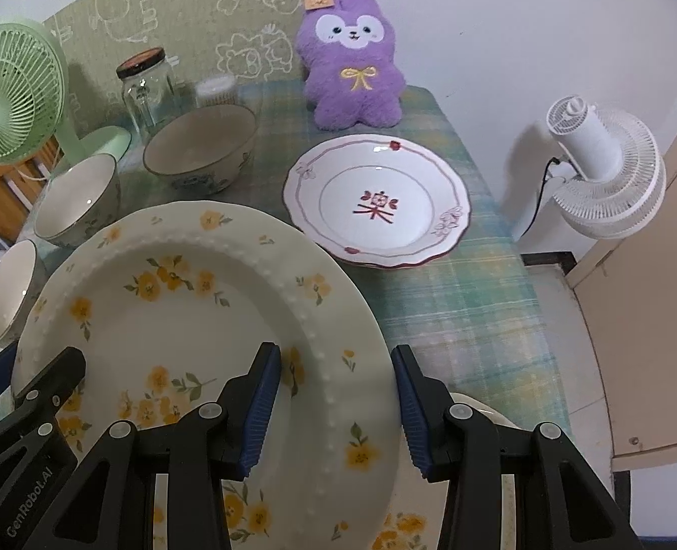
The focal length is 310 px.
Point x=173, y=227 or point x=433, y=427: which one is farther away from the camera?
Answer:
Point x=173, y=227
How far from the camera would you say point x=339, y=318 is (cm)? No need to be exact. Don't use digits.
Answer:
Eleven centimetres
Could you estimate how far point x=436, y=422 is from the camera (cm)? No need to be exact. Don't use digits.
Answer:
Seven centimetres
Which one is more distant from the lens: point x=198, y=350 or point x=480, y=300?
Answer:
Point x=480, y=300
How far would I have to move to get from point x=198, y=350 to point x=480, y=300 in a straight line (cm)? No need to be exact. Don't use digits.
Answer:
Twenty-three centimetres
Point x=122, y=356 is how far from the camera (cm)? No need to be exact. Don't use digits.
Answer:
Thirteen centimetres
